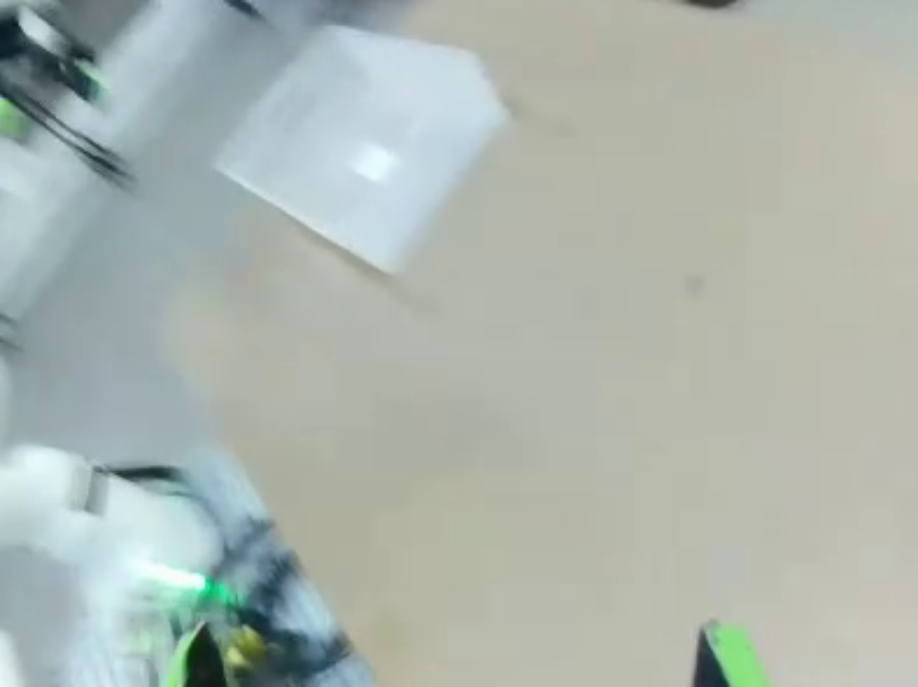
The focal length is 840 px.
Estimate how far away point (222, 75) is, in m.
3.545
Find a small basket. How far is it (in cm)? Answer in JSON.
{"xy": [366, 150], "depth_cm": 89.0}
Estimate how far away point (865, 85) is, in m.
0.551
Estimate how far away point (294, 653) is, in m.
0.807
